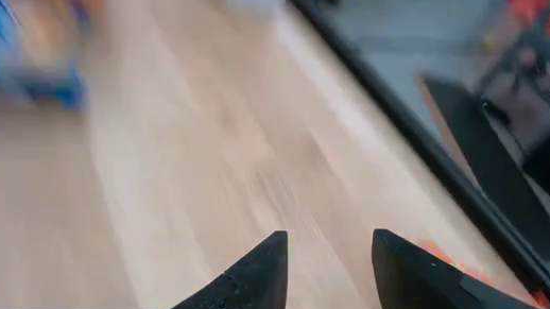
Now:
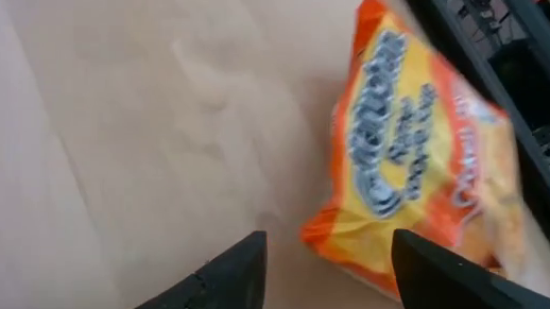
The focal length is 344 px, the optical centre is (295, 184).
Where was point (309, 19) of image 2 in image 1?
hidden
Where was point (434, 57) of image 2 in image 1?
hidden
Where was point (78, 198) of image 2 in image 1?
out of view
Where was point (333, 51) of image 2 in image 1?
hidden
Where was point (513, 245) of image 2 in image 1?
out of view
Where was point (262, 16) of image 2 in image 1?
[351, 264]
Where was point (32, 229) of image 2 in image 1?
out of view
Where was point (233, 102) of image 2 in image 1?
out of view
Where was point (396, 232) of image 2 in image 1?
on the gripper
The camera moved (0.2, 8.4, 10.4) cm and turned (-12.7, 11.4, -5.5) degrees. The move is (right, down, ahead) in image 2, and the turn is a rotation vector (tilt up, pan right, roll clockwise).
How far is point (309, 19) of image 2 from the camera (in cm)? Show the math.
Same point in image 1: hidden, so can't triangulate
Depth ≈ 18.4 cm
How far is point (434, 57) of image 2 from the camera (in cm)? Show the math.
Same point in image 1: hidden, so can't triangulate
Depth ≈ 16.1 cm
